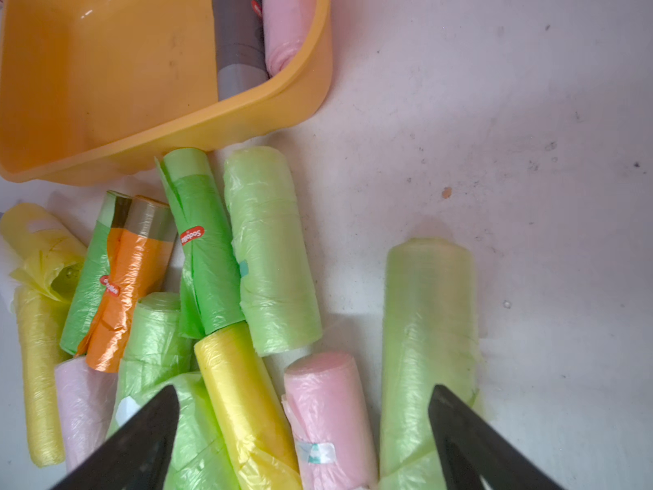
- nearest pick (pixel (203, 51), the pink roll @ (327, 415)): The pink roll @ (327, 415).
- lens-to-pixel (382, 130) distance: 8.6 inches.
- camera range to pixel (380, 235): 8.3 inches.
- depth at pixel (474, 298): 6.6 inches.
